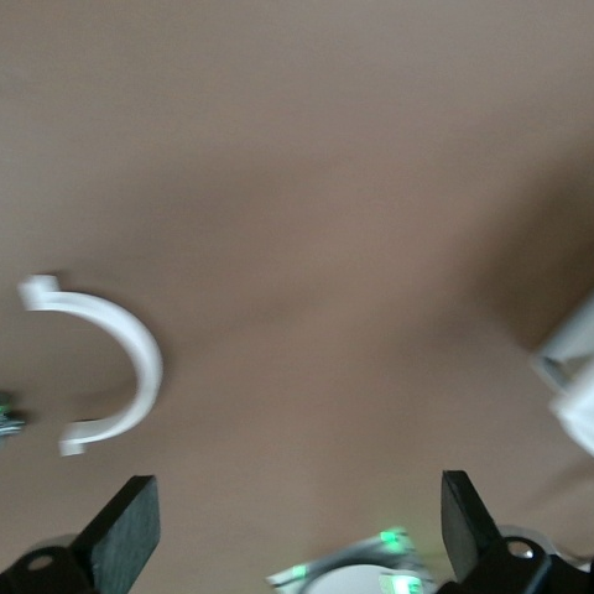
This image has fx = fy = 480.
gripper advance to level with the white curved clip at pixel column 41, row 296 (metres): 0.268
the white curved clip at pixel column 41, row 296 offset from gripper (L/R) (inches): 9.9 left
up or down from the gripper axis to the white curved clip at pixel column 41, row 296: up
